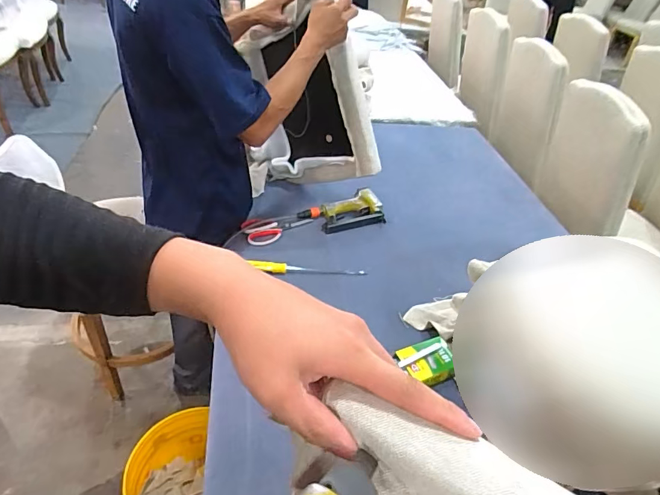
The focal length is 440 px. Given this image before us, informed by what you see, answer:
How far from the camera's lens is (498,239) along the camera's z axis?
124.9cm

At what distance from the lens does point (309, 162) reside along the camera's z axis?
1.263 meters

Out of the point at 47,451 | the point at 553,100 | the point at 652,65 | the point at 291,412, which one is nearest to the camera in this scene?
the point at 291,412

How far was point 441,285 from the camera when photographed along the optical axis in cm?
109.4

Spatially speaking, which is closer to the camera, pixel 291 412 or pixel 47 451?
pixel 291 412

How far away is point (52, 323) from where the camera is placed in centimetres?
179.6

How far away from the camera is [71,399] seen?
1545 millimetres

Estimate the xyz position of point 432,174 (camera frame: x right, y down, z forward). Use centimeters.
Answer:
(34.2, -24.3, 148.0)

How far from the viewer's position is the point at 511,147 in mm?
2175

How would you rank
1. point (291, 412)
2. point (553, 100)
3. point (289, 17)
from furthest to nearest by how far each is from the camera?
1. point (553, 100)
2. point (289, 17)
3. point (291, 412)

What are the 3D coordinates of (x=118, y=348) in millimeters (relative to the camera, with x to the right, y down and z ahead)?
(-851, 405, 1776)

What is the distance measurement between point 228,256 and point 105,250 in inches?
3.33

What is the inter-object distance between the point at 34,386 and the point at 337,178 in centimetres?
131.1

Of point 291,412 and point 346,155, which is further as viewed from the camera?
point 346,155

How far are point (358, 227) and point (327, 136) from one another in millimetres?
260

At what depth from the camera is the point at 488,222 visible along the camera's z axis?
1.315m

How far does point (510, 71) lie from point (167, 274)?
2.122 metres

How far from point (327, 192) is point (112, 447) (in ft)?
3.548

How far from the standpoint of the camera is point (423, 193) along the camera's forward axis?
139.8 centimetres

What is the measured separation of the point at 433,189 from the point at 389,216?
0.771 ft

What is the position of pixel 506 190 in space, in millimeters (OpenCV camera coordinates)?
(587, -189, 1468)

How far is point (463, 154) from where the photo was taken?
5.308 ft
